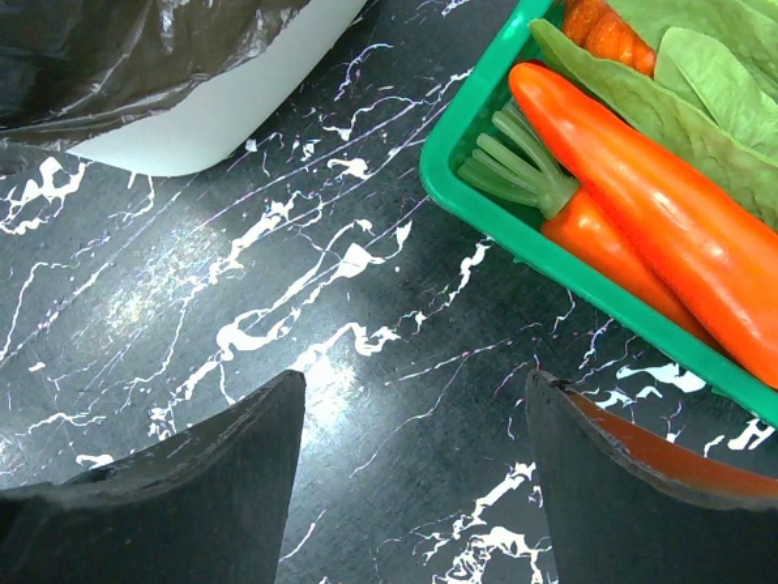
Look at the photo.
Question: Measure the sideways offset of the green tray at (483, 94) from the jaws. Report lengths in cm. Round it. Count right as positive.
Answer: +3

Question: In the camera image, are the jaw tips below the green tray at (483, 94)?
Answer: yes

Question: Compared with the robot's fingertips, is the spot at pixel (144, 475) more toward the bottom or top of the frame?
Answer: bottom

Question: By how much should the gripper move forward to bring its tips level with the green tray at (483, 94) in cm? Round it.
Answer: 12

